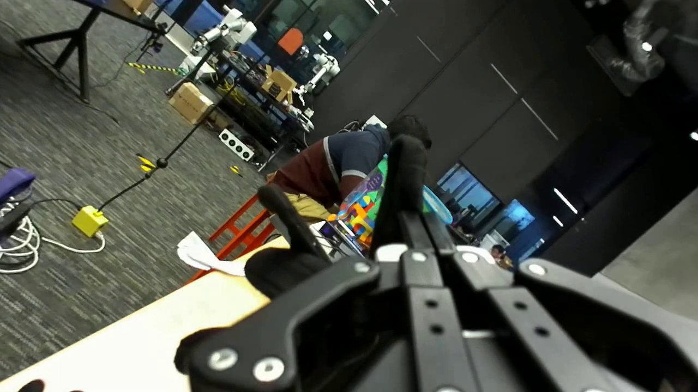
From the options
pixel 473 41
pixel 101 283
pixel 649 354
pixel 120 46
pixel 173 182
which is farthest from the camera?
pixel 473 41

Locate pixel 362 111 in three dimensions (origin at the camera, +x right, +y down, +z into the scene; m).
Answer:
(0.138, -0.877, 4.148)

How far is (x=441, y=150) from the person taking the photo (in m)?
4.245

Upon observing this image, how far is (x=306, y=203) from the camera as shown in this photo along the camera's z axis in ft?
5.030

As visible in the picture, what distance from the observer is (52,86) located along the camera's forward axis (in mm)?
2293

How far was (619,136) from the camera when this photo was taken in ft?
13.677

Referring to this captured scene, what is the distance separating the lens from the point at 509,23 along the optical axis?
398.4 centimetres

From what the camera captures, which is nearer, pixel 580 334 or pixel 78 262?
pixel 580 334

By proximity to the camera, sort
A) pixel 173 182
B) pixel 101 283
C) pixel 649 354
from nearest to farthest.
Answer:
pixel 649 354 → pixel 101 283 → pixel 173 182

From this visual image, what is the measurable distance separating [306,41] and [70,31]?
210.4cm

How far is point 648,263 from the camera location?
3818mm

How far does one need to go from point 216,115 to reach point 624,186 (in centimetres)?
421.4

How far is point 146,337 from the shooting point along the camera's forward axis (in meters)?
0.406

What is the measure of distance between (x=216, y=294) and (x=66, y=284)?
1.187m

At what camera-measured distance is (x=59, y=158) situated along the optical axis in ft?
6.155

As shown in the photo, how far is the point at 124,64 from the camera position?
11.123ft

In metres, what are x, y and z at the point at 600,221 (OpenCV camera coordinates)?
(2.690, 0.275, 4.290)

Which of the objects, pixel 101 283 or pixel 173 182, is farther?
pixel 173 182

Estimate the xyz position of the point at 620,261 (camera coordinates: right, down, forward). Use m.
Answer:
(2.818, 0.682, 4.169)

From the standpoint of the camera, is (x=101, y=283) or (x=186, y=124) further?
(x=186, y=124)

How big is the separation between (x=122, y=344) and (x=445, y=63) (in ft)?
13.599

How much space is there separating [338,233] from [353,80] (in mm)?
3354

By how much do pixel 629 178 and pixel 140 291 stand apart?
4.628 m
